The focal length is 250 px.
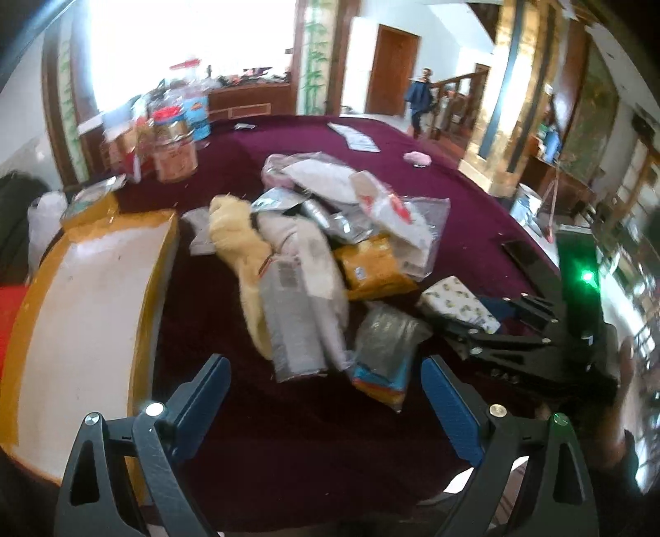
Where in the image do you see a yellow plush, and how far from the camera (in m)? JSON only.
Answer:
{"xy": [239, 248], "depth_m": 0.212}

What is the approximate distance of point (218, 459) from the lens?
0.13m

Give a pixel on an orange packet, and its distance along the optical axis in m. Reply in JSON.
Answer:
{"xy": [371, 264], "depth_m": 0.224}

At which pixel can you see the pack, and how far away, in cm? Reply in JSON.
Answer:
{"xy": [458, 303], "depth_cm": 21.3}

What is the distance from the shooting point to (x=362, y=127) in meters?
0.67

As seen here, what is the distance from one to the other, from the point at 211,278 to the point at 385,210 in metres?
0.18

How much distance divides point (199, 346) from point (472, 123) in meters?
3.73

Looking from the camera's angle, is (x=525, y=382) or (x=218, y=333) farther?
(x=218, y=333)

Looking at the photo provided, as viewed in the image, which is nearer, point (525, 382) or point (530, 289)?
point (525, 382)

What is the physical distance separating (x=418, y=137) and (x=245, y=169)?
3268 mm

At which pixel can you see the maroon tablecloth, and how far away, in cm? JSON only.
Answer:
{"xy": [255, 433], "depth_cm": 14.6}

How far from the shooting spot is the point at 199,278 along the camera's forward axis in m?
0.23

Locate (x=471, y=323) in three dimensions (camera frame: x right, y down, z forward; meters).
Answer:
(0.128, 0.034, 0.195)

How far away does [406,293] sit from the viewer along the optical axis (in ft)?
0.80

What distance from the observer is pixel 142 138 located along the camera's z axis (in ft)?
1.04

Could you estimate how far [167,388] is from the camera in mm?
154

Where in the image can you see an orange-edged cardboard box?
(82, 314)

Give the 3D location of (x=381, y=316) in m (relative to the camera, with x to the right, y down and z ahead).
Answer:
(0.045, 0.026, 0.202)

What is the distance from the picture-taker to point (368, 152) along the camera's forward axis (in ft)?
1.69

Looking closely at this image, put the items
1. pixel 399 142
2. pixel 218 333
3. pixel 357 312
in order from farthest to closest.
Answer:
pixel 399 142
pixel 357 312
pixel 218 333

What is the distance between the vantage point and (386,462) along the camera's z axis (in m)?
0.14

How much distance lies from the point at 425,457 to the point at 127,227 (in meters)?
0.38
